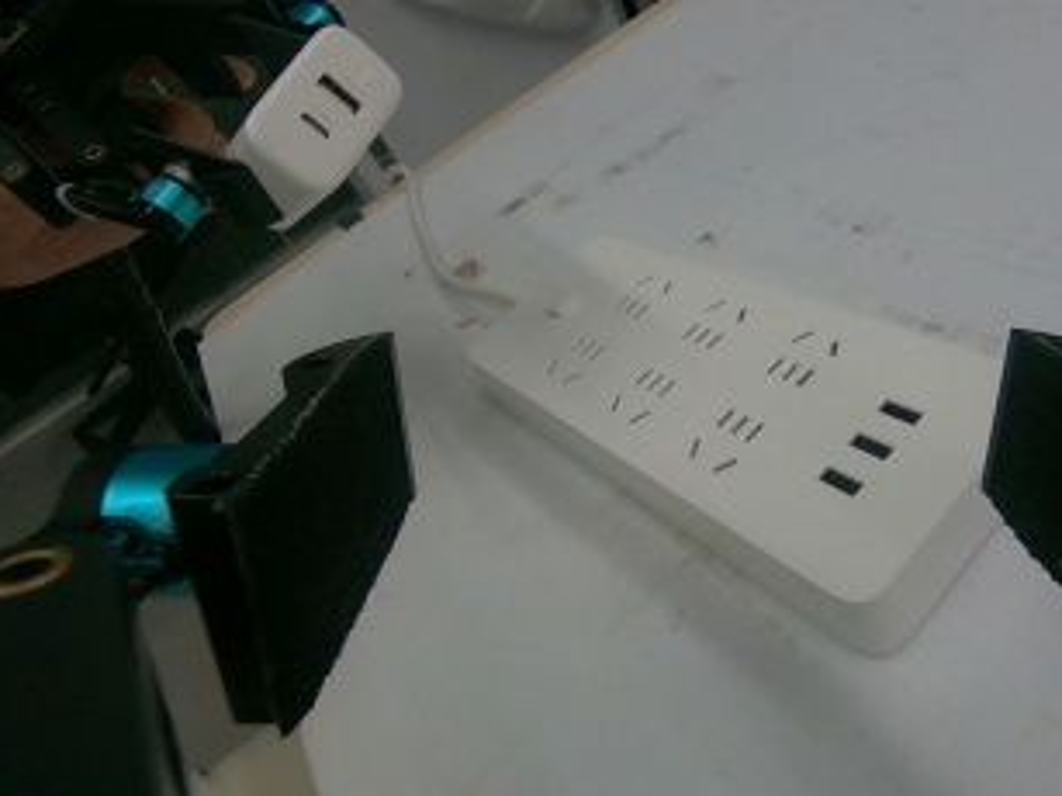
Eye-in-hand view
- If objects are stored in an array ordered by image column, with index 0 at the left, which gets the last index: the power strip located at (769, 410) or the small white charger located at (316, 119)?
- The power strip.
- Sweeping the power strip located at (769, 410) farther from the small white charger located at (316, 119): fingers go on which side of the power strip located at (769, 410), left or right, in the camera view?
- Left.
